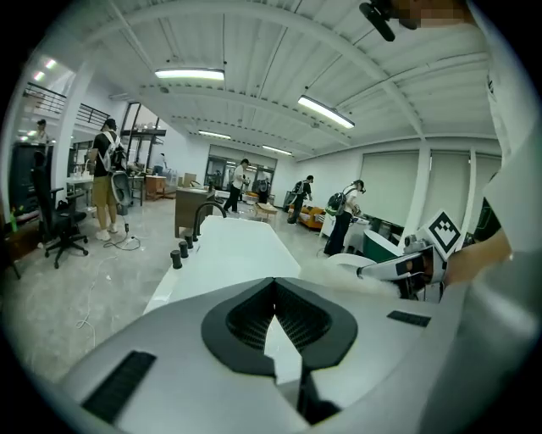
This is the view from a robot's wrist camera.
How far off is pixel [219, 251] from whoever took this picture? 78.3 cm
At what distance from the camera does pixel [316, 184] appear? 460.9 cm
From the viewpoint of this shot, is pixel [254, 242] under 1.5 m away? Yes
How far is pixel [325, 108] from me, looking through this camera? 161.5 cm
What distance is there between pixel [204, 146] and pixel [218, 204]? 518.2 cm
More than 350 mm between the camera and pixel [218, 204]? Yes
